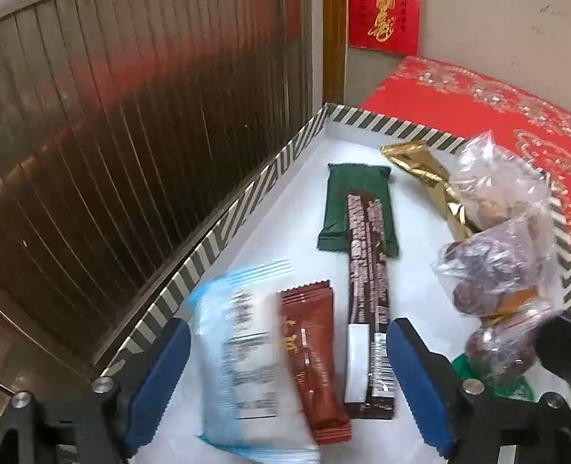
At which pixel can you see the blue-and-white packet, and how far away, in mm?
(248, 364), 110 mm

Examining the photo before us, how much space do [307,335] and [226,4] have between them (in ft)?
1.49

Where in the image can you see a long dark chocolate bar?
[367,293]

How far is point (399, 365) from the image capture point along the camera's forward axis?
95mm

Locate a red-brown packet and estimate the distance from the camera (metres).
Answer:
(314, 359), 0.125 metres

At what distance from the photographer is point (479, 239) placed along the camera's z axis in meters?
0.11

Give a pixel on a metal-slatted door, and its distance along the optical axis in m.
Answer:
(88,136), 0.269 m

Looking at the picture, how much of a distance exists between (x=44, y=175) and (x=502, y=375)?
14.78 inches

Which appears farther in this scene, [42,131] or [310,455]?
[42,131]

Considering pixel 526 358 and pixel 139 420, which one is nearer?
pixel 139 420

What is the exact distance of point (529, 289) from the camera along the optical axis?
10.3 centimetres

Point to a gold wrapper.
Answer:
(433, 181)

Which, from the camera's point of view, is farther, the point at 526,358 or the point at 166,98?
the point at 166,98

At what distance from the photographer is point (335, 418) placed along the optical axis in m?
0.11

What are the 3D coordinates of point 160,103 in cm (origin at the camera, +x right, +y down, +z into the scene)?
(-15.5, -16.0, 34.3)

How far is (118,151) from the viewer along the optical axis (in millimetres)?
313

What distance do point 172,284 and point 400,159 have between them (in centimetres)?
18.4

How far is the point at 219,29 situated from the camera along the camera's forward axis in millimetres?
378

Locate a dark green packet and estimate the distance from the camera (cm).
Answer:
(358, 177), 23.4 cm

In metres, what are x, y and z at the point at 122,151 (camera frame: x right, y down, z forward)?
(-0.188, -0.094, 0.317)

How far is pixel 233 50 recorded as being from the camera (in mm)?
421

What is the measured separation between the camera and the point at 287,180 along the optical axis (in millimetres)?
237

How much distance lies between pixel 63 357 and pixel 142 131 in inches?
11.72
